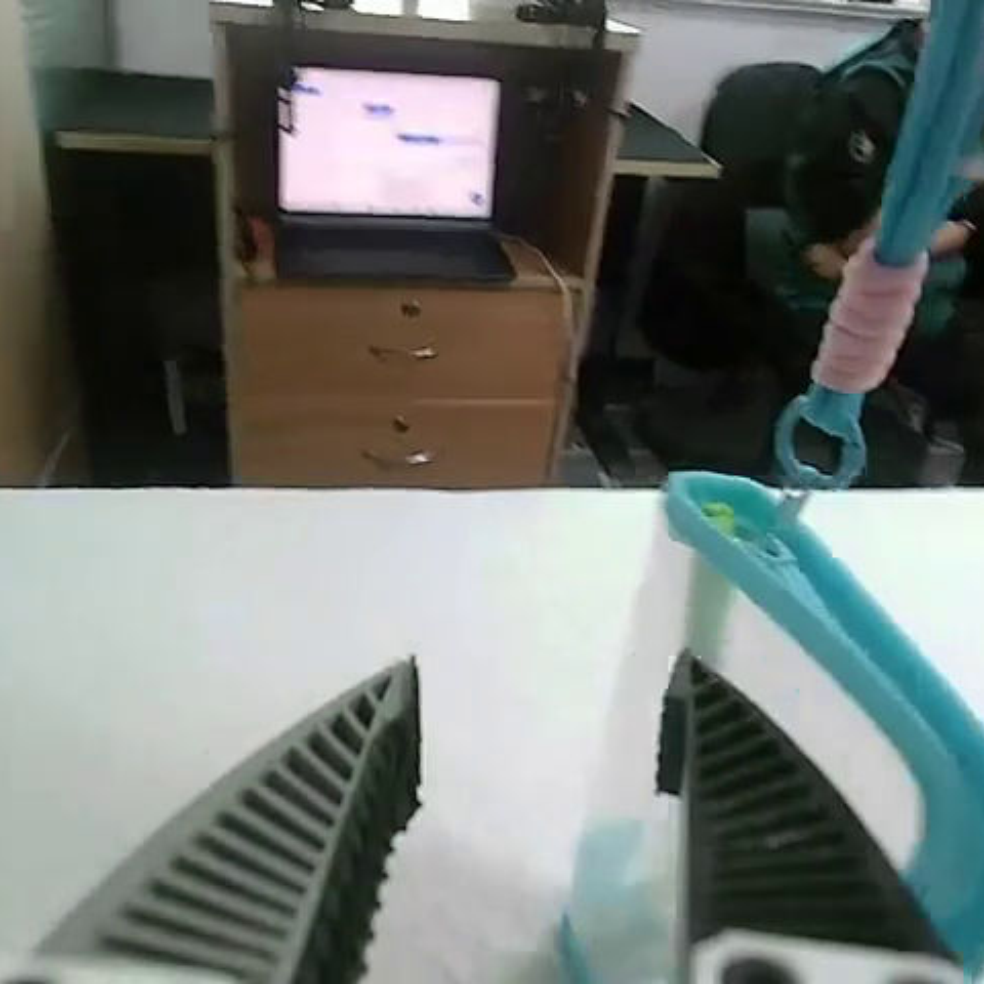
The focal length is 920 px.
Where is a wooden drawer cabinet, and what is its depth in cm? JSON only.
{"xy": [400, 378], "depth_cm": 137.2}
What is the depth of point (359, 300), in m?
1.299
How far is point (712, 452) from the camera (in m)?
2.009
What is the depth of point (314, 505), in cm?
58.6
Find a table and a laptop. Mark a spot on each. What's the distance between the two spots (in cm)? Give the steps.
Table: at (126, 595), depth ~ 49.4 cm
Laptop: at (392, 144), depth ~ 139.9 cm
Gap across the image ~ 58.4 cm
Depth gap = 139.9 - 49.4 = 90.5 cm
Straight-line distance = sqrt(gap across the image**2 + depth gap**2) = sqrt(58.4**2 + 90.5**2) = 107.7 cm
